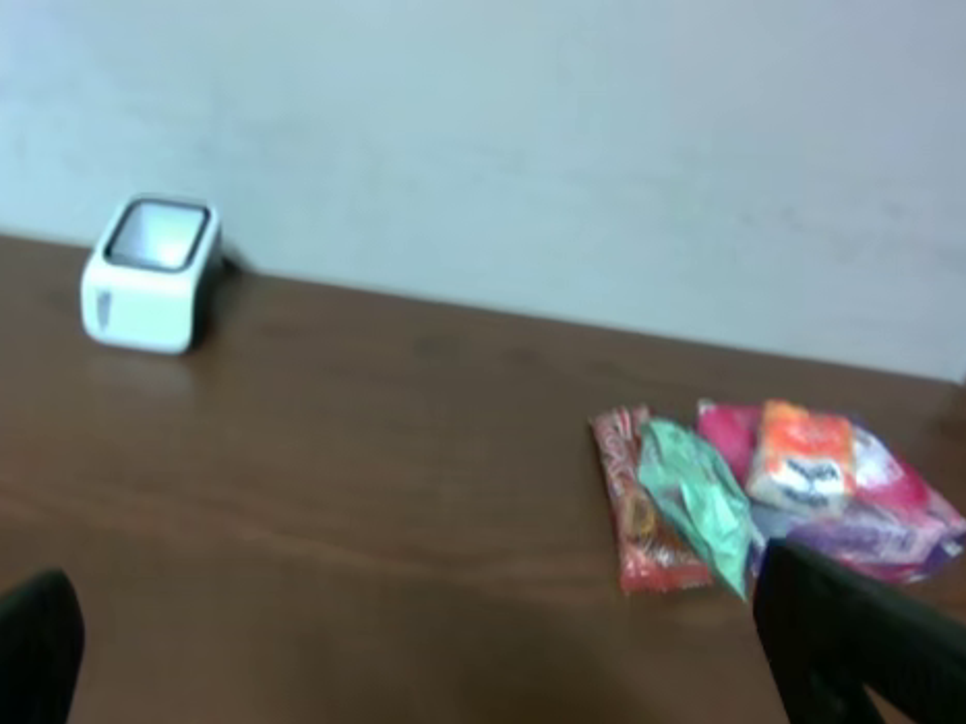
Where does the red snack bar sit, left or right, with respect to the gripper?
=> right
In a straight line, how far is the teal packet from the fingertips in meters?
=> around 0.370m
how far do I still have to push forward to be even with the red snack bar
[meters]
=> around 0.243m
